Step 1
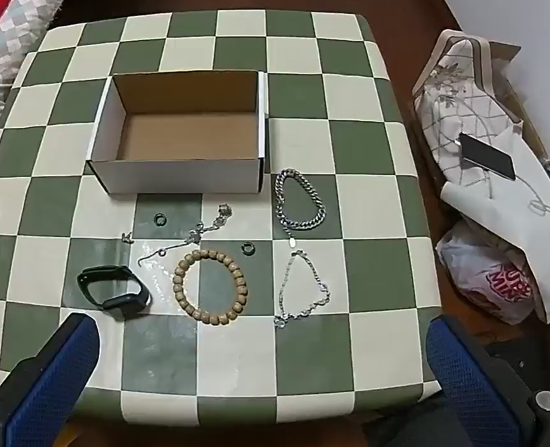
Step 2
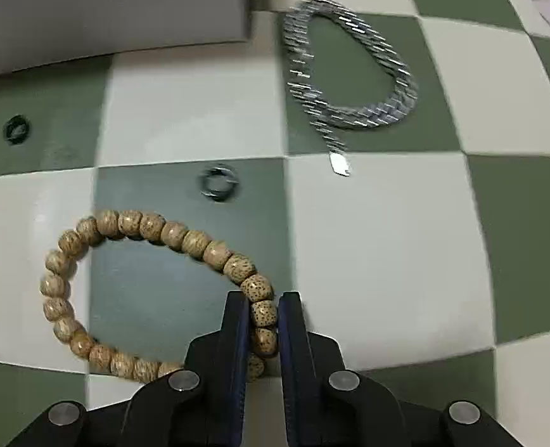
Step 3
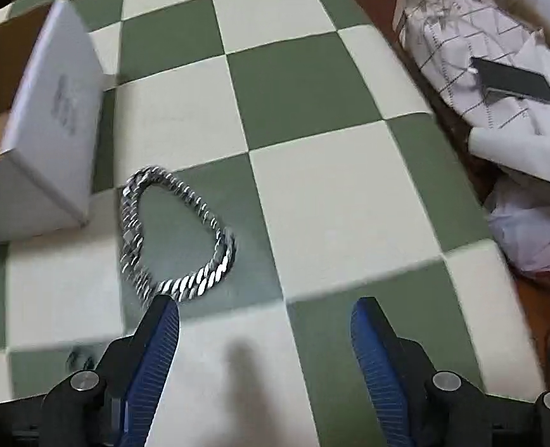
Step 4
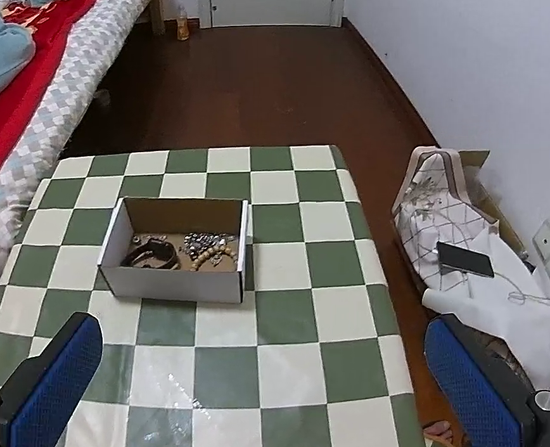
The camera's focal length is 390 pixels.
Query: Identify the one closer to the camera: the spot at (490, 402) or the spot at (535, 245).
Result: The spot at (490, 402).
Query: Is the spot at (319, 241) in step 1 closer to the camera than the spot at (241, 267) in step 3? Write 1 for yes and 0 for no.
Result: 0
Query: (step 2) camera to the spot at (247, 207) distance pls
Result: 0.142m.
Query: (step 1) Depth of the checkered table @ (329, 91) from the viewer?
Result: 0.504m.
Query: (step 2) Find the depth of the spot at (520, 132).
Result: 0.157m.
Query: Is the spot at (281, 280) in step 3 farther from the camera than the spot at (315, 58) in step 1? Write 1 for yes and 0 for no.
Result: 0
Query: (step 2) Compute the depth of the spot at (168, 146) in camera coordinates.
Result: 0.149m.
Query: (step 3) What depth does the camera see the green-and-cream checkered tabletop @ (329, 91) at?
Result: 0.214m.
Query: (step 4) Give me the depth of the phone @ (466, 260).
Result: 0.857m.
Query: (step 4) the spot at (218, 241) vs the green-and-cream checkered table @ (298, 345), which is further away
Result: The spot at (218, 241).
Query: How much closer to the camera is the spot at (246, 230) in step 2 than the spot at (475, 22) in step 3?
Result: 0.432m.
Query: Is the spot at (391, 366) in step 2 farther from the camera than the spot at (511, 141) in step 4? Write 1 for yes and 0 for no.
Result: 0
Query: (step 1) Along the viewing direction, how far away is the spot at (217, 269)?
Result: 0.399m.
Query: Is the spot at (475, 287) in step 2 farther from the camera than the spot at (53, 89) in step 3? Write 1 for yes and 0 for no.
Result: 0
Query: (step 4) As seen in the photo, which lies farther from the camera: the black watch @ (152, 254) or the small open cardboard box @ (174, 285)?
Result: The black watch.
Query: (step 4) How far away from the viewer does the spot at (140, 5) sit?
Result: 1.476m.
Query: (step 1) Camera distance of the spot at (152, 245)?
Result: 0.404m.
